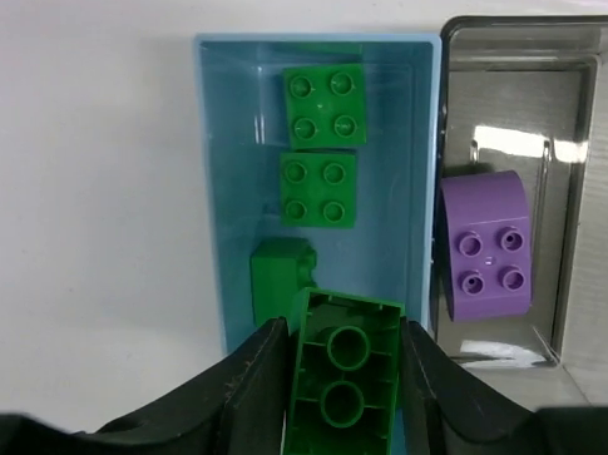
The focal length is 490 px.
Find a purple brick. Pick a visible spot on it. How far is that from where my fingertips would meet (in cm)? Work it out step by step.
Where the fingertips would meet: at (343, 329), depth ≈ 14.9 cm
Purple brick: at (488, 278), depth ≈ 19.8 cm
Ahead = object depth − fingertip depth = 19.8 − 14.9 = 4.9 cm
Right of the fingertips ≈ 5.6 cm
Down from the fingertips ≈ -1.4 cm
Distance = √(ahead² + right² + down²) = √(4.9² + 5.6² + (-1.4)²) = 7.6 cm
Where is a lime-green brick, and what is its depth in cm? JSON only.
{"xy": [283, 261], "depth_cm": 20.6}
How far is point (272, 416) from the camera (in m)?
0.118
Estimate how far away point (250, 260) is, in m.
0.206
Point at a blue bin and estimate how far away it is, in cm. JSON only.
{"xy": [379, 260], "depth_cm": 23.6}
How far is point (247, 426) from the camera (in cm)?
9.3
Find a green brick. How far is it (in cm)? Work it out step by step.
Pixel: (326, 97)
Edges: (323, 67), (328, 147)
Apparent size = √((328 − 323)² + (147 − 67)²) = 80 px
True size ≈ 3.1 cm
Distance = focal length × true size / apparent size = 490 × 3.1 / 80 = 19.0 cm
